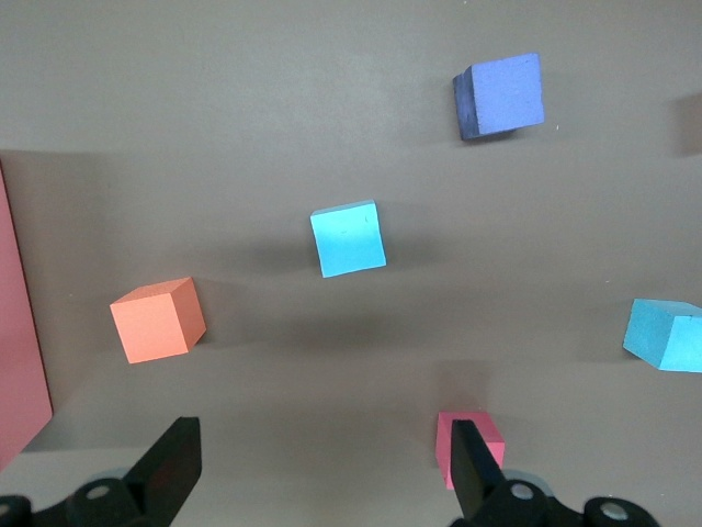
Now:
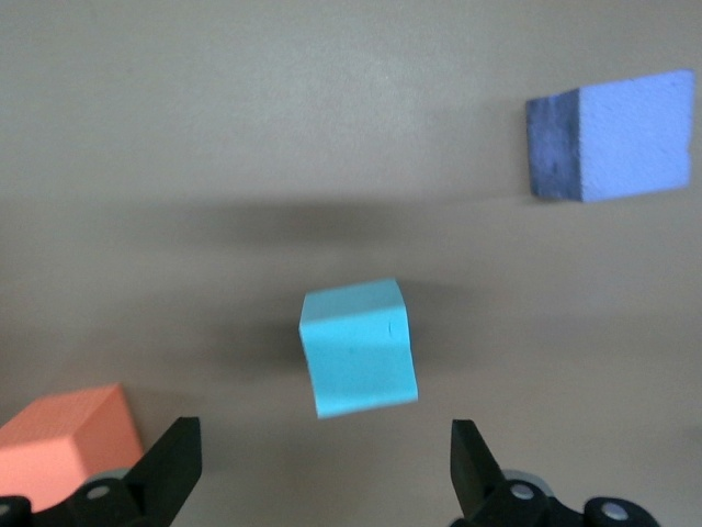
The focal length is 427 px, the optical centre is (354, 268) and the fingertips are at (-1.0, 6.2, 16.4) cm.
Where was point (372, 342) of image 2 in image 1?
[355, 225]
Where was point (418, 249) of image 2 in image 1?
[388, 179]
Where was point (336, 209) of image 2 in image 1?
[333, 153]
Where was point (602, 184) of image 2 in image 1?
[491, 123]
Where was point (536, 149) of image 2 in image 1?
[460, 108]
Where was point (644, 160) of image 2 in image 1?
[515, 107]
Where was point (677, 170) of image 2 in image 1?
[536, 113]
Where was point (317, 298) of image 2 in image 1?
[322, 210]
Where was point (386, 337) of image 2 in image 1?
[364, 222]
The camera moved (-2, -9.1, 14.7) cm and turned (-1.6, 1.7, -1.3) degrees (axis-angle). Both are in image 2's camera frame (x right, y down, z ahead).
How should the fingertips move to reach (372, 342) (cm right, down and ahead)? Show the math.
In image 1: (355, 225)
Lens distortion: small
Corrected for the turn = (355, 225) rotated by (1.6, -1.7, 1.3) degrees = (343, 213)
Disparity in y = 213 - 342 = -129 px
Pixels from centre = 213 - 268 = -55 px
Depth = (focal length × move down - pixels from centre × move ahead) / disparity = (427 × (-9.1) - (-55) × 14.7) / (-129) = (-3885.7 - (-808.5)) / (-129) = -3077.2 / (-129) = 23.9 cm
Right of the camera = (x - centre x) × depth / focal length = (372 - 354) × 23.9 / 427 = 1.0 cm
Down from the camera = (y - centre y) × depth / focal length = (342 - 268) × 23.9 / 427 = 4.1 cm
Offset = (right, down, depth) - fingertips = (1.0, 4.1, 23.9) - (-1.0, 6.2, 16.4) = (2.0, -2.1, 7.5) cm
Would closing now pinch that exact spot? no
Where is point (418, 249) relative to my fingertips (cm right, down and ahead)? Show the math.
In image 1: (388, 179)
Lens distortion: small
Corrected for the turn = (388, 179) rotated by (1.6, -1.7, 1.3) degrees = (378, 167)
Disparity in y = 167 - 249 = -82 px
Pixels from centre = 167 - 268 = -101 px
Depth = (focal length × move down - pixels from centre × move ahead) / disparity = (427 × (-9.1) - (-101) × 14.7) / (-82) = (-3885.7 - (-1484.7)) / (-82) = -2401 / (-82) = 29.3 cm
Right of the camera = (x - centre x) × depth / focal length = (418 - 354) × 29.3 / 427 = 4.4 cm
Down from the camera = (y - centre y) × depth / focal length = (249 - 268) × 29.3 / 427 = -1.3 cm
Offset = (right, down, depth) - fingertips = (4.4, -1.3, 29.3) - (-1.0, 6.2, 16.4) = (5.4, -7.5, 12.9) cm
Would closing now pinch that exact spot? no
